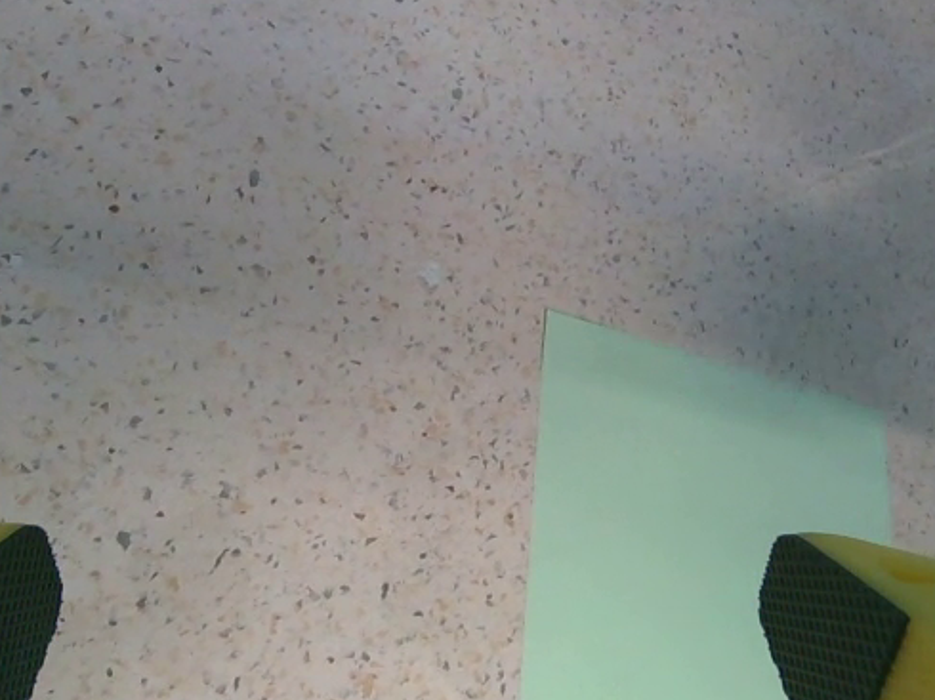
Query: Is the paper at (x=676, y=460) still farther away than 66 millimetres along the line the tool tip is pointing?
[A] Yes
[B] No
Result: A
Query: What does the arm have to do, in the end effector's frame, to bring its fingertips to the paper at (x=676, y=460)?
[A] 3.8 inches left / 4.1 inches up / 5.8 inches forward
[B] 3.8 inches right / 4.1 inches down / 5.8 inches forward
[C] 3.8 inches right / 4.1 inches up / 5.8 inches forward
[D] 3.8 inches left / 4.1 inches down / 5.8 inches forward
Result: B
